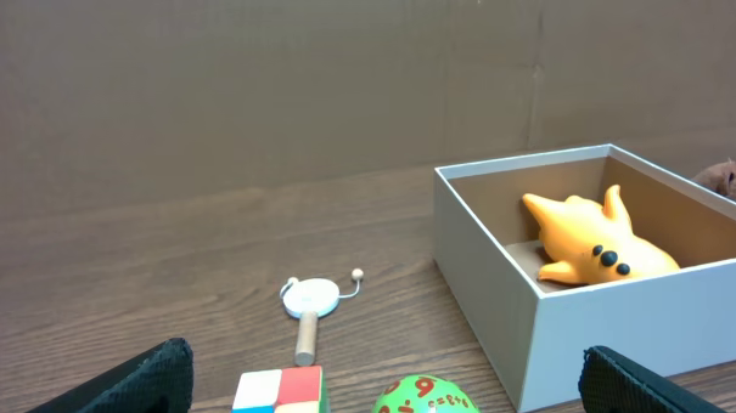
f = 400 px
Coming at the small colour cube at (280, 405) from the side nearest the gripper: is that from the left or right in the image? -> right
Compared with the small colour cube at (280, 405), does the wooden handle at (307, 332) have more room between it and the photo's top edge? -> no
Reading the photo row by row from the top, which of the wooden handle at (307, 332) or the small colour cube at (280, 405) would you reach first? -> the wooden handle
